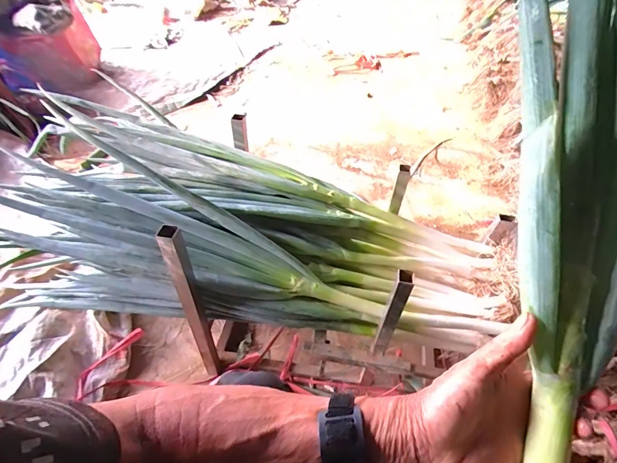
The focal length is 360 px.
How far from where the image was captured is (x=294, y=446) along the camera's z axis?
0.953 feet

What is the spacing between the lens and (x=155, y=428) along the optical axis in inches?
11.57

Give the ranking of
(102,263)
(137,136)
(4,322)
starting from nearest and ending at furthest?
1. (102,263)
2. (137,136)
3. (4,322)

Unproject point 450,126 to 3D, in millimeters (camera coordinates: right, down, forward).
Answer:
(697, -511, 1721)

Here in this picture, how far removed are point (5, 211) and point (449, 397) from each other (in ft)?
4.638

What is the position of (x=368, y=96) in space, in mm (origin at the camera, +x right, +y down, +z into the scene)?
(315, -702, 1864)

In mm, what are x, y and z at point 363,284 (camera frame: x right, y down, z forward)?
(111, 104, 713)

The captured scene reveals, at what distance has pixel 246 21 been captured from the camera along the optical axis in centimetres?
243.9

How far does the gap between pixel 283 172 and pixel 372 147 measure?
856mm

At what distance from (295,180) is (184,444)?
0.567m

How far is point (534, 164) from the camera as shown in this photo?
0.926ft

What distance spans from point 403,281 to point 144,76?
1817 mm

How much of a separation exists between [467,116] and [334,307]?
147.6 cm

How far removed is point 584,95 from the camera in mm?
302

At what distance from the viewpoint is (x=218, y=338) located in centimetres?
94.1

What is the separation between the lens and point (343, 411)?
292 millimetres

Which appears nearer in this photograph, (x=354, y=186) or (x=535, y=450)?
(x=535, y=450)

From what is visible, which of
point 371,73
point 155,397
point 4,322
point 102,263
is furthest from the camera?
point 371,73

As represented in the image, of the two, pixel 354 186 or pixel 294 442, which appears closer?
pixel 294 442

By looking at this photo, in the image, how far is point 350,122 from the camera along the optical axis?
176.2cm

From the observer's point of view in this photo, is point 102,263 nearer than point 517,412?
No

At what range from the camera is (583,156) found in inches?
11.46

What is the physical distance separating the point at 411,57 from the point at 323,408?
7.799 feet
